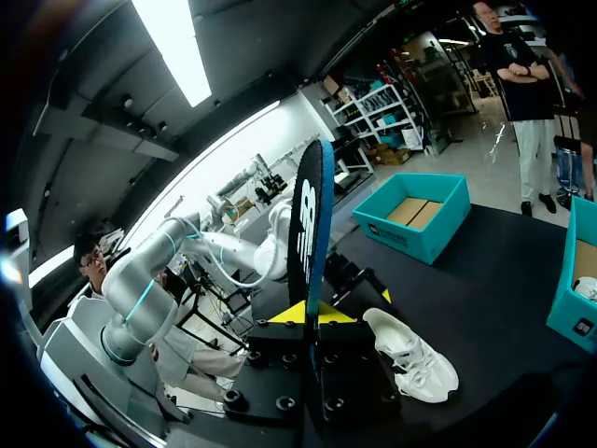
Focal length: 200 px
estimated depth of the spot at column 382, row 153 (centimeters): 350.3
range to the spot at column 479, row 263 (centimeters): 39.4
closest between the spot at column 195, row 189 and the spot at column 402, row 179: spot at column 402, row 179
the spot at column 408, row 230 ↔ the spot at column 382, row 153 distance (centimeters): 353.1
